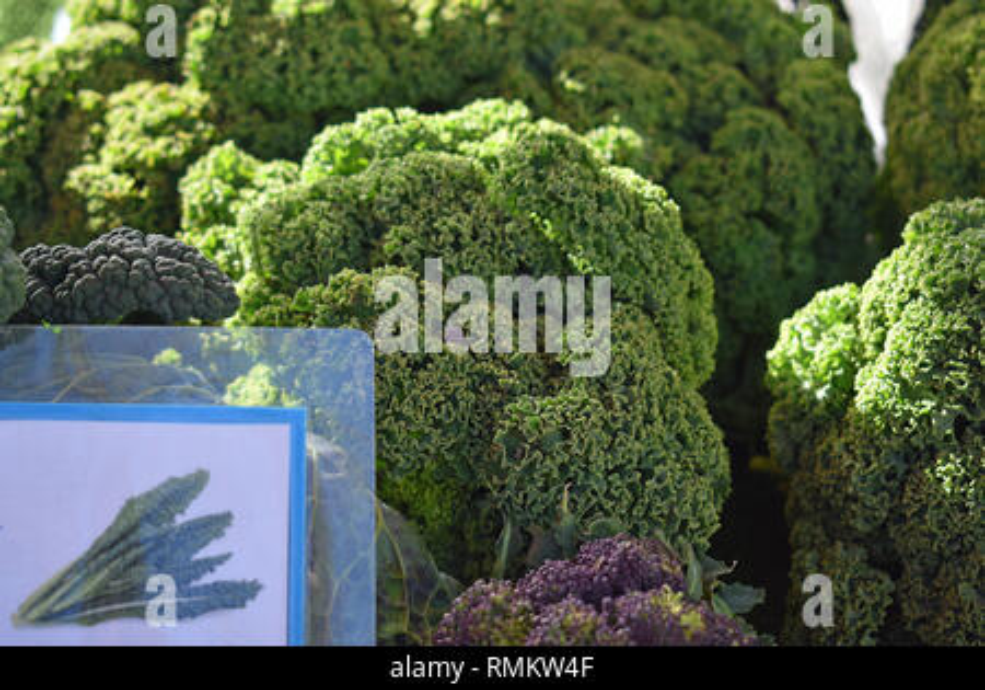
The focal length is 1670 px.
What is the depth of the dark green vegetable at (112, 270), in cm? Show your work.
Endpoints: (26, 282), (233, 282)
Actual size: about 10.1 cm
Size in pixels = 233 - 26 = 207 px
Depth = focal length * actual size / size in pixels = 1670 * 10.1 / 207 = 81.5 cm
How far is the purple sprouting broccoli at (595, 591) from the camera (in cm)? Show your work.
Endpoints: (433, 635), (758, 635)
Actual size: about 14.5 cm
Size in pixels = 758 - 433 = 325 px
Depth = focal length * actual size / size in pixels = 1670 * 14.5 / 325 = 74.5 cm
